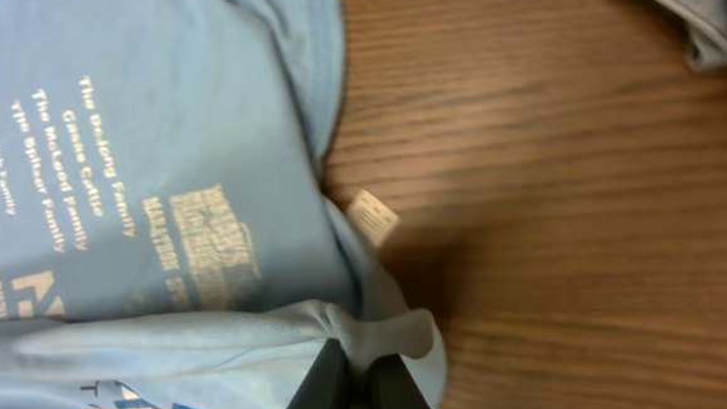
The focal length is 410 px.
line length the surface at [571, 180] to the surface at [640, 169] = 3.1 centimeters.
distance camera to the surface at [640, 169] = 19.7 centimeters.
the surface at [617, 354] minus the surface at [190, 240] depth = -5.2 centimeters.
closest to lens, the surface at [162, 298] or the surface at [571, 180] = The surface at [571, 180].
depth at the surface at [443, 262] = 22.3 centimeters.
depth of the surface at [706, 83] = 18.9 centimeters.
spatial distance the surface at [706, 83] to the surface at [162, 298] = 32.5 centimeters.
